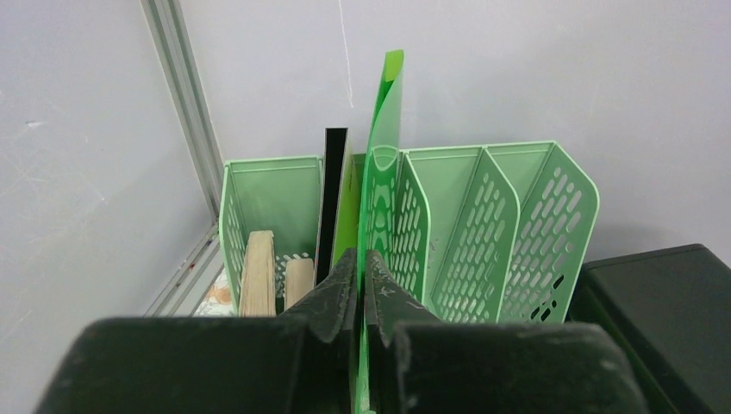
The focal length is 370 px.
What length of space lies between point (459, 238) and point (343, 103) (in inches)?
9.04

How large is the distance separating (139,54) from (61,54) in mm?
97

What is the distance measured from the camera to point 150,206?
1.687 feet

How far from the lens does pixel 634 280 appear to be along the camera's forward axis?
36.6 centimetres

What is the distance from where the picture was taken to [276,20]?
0.44m

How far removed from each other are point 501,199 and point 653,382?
7.74 inches

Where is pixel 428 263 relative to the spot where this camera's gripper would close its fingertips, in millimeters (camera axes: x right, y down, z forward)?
(84, 51, 346)

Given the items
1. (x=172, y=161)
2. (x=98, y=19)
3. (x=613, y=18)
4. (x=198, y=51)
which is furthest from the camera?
(x=172, y=161)

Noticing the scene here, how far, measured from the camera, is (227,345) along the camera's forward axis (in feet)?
0.11

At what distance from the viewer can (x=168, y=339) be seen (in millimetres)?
33

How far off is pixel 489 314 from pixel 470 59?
27.7 centimetres

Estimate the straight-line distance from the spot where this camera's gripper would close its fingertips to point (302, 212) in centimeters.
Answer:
24.4

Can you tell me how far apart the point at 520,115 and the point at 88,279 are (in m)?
0.55

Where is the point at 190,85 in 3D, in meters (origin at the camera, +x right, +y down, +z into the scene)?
(-0.243, -0.172, 0.505)

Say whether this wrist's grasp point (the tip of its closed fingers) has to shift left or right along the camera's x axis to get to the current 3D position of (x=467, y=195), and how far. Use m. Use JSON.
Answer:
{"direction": "right", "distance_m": 0.112}

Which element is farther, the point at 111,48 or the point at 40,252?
the point at 111,48

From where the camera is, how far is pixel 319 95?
19.26 inches

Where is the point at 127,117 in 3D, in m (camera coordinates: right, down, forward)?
(-0.290, -0.113, 0.444)

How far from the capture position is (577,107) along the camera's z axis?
417 millimetres

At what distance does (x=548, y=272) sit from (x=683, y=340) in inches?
4.84

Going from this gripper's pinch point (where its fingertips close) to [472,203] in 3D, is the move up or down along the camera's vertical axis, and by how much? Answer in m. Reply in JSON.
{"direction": "up", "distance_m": 0.026}

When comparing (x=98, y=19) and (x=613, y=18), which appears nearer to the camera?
(x=613, y=18)

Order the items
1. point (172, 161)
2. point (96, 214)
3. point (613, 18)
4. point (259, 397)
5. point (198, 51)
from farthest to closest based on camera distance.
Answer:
1. point (172, 161)
2. point (198, 51)
3. point (96, 214)
4. point (613, 18)
5. point (259, 397)

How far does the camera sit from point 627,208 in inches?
19.08

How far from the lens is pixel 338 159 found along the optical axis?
277 mm

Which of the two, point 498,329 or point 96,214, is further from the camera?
point 96,214

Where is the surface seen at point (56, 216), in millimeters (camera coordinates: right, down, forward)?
(-326, 5, 384)
